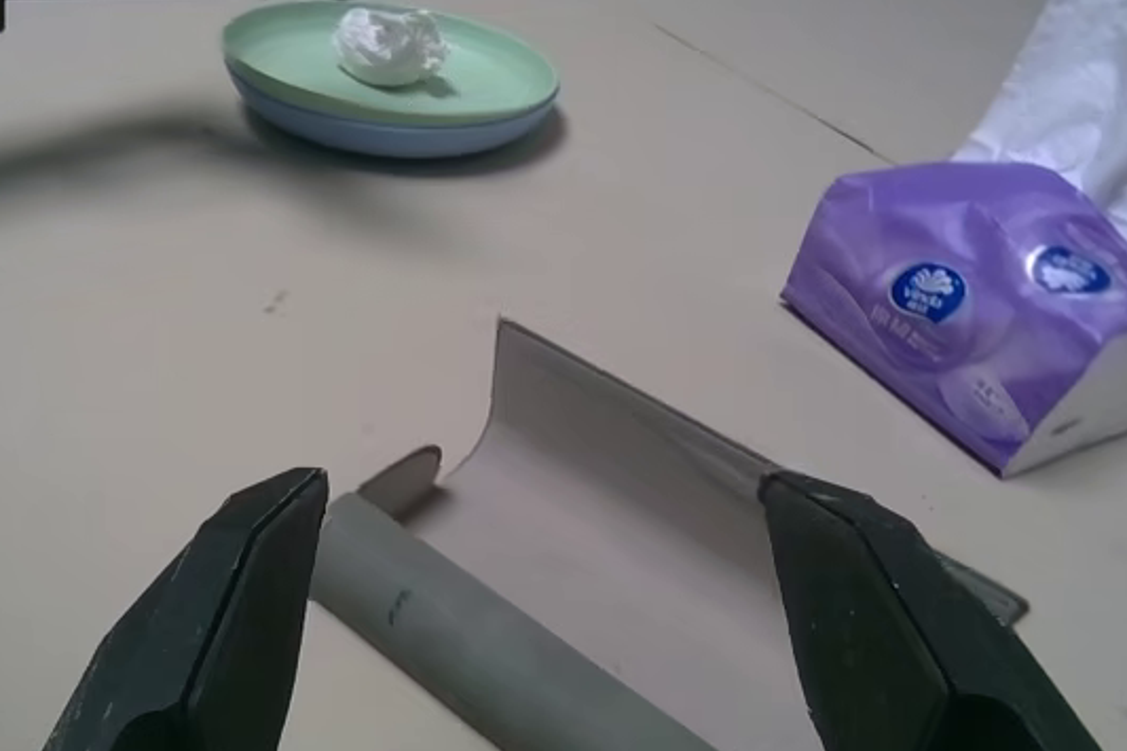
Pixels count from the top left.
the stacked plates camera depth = 18.7 inches
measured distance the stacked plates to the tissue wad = 1.0 inches
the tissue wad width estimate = 1.6 inches
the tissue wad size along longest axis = 2.4 inches
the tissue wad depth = 17.8 inches
